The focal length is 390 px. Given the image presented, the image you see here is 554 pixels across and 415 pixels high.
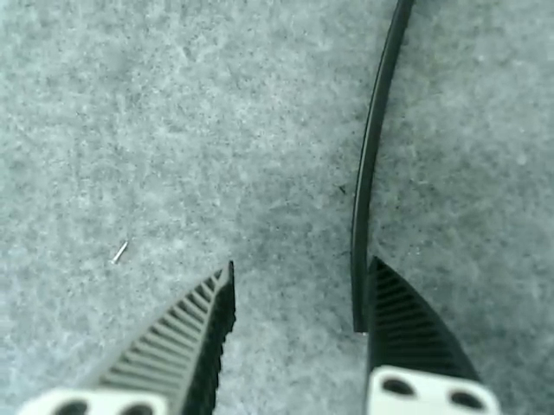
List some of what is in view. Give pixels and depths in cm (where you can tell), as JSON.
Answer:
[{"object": "black cable", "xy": [369, 172]}, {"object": "small metal scrap", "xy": [119, 251], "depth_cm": 14.9}]

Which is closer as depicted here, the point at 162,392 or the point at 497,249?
the point at 162,392

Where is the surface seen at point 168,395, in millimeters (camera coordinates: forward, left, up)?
(75, 20, -36)

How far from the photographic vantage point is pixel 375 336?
92 millimetres

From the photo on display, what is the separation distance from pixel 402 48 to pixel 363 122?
0.029 metres

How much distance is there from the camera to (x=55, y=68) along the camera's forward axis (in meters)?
0.152

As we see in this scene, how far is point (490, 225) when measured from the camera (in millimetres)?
138

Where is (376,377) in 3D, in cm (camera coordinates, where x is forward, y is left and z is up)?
(7.5, -1.9, -3.2)

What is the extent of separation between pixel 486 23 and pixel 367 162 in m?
0.063

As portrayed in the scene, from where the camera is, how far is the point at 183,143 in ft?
0.485

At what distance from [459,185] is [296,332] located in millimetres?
78

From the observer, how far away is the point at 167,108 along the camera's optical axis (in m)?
0.148

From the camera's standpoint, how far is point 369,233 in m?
0.141

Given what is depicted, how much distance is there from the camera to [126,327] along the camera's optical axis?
5.90 inches

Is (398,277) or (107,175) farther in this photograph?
(107,175)

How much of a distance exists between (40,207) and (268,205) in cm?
9.0

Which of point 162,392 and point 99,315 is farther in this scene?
point 99,315

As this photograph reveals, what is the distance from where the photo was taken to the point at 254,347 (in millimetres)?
144
